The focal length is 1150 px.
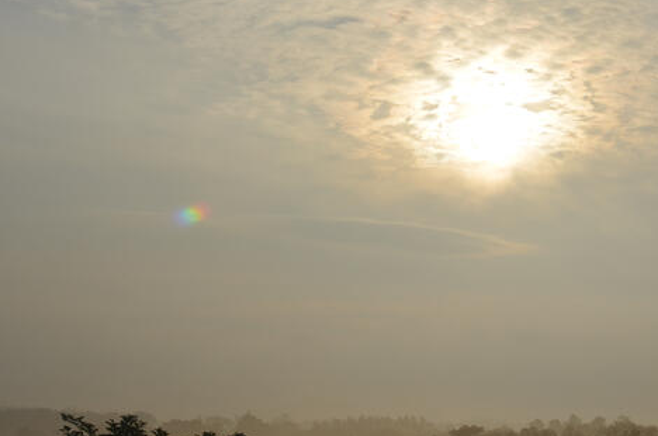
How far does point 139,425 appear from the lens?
28715mm

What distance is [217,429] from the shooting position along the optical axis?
31.4 m

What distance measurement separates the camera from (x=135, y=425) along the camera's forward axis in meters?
28.6

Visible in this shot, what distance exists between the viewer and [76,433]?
97.5 ft
